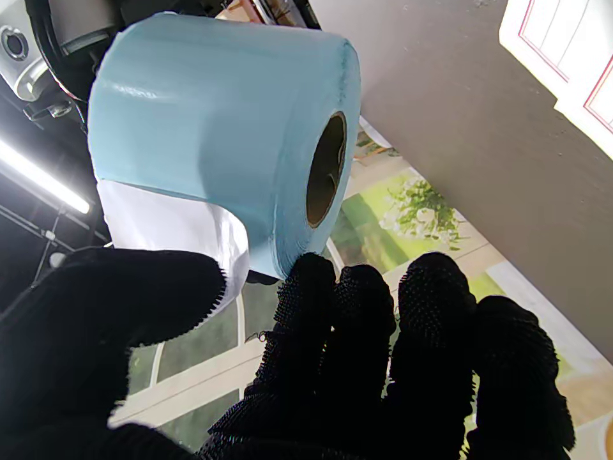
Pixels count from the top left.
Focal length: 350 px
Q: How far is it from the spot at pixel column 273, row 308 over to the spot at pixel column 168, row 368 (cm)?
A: roughly 22 cm
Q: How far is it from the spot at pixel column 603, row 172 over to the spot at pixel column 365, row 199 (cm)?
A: roughly 48 cm
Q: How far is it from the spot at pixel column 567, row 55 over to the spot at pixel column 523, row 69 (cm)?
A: roughly 5 cm
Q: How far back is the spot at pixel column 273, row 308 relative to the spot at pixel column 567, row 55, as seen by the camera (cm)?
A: roughly 41 cm
